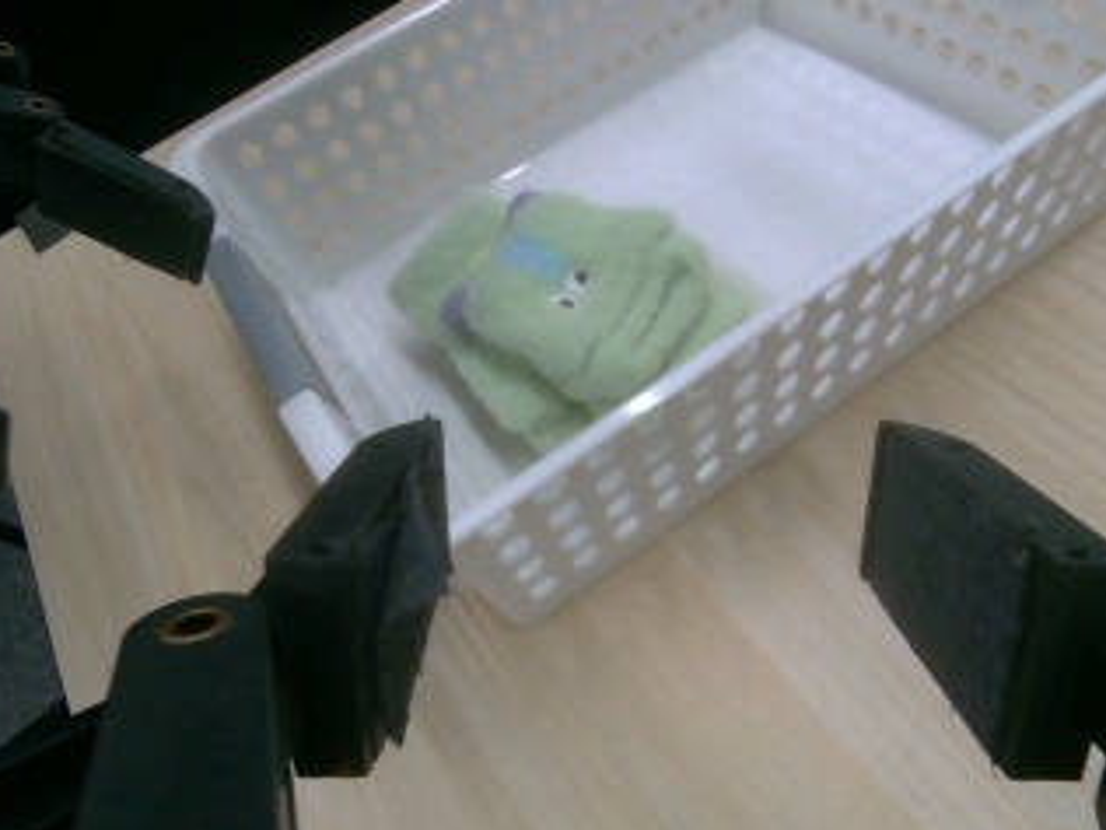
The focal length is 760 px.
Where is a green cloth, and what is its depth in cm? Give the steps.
Location: (565, 295)
Edges: (465, 379), (657, 211)
Size in pixels = √((657 - 465)² + (379 - 211)²) = 255 px
Real size ≈ 8.5 cm
Distance from the camera = focal length · real size / size in pixels = 760 · 8.5 / 255 = 25.3 cm
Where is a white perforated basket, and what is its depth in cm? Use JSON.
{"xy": [880, 141], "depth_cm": 31.5}
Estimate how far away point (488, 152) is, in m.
0.346
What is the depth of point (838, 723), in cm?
20.5
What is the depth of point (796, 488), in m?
0.243
